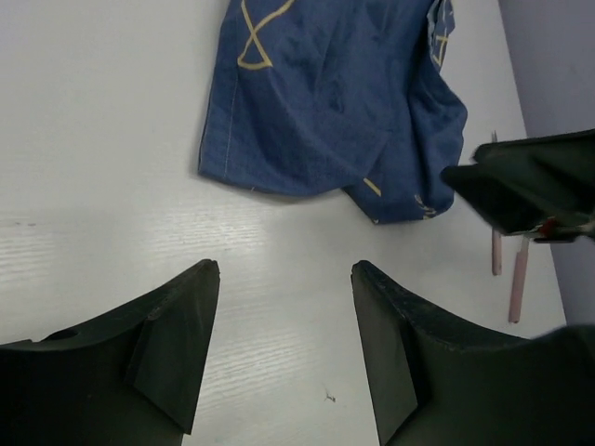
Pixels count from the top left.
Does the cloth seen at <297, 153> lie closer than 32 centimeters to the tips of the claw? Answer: yes
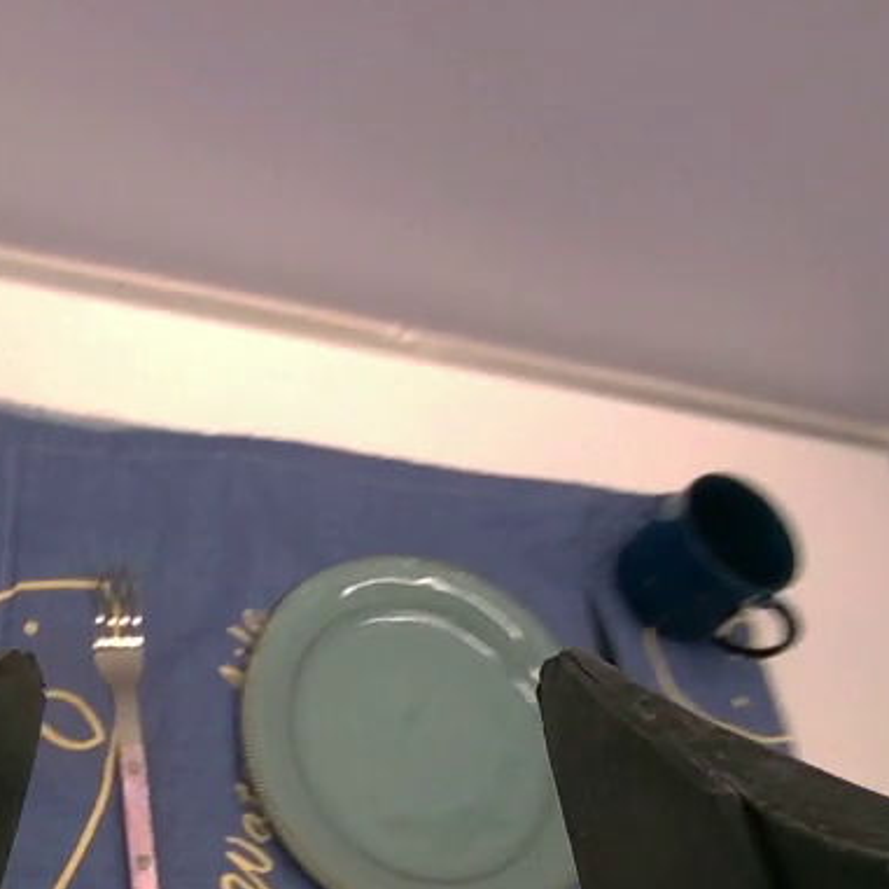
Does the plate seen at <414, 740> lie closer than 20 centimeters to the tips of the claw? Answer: no
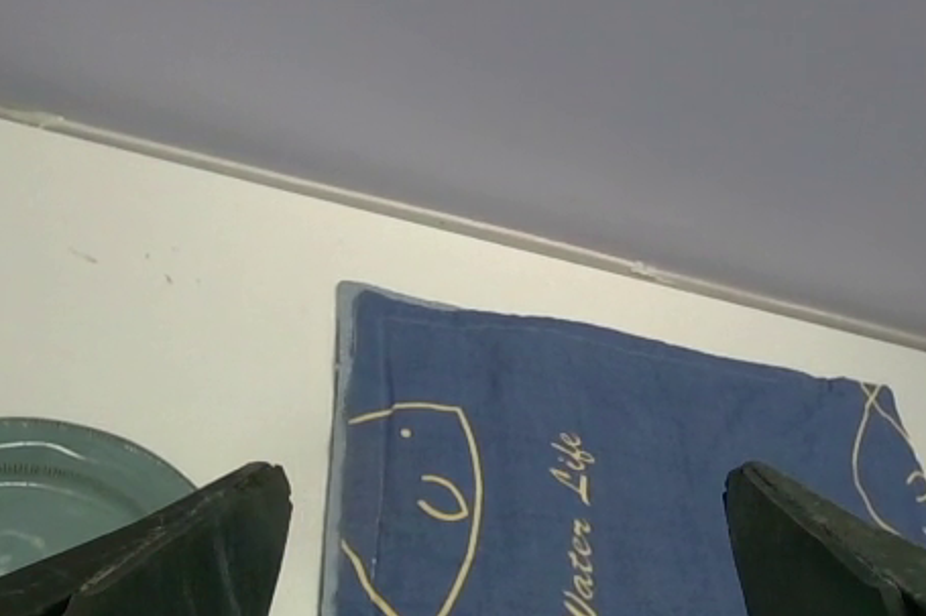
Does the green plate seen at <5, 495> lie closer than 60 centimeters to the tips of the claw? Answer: yes
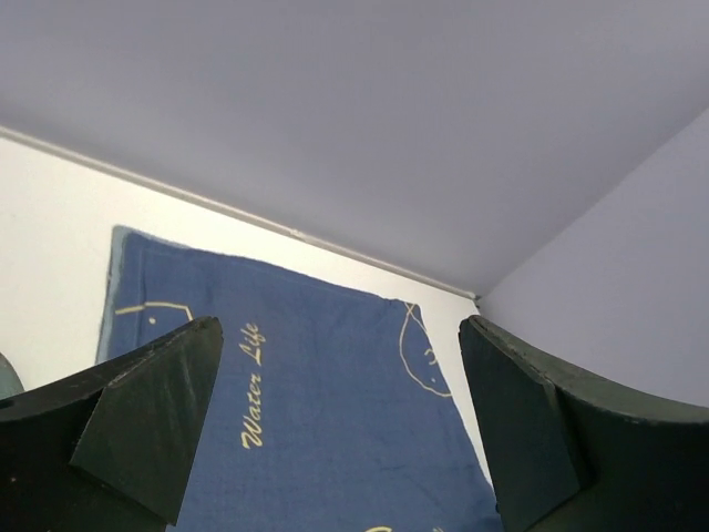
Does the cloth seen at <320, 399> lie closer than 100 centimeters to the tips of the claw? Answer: yes
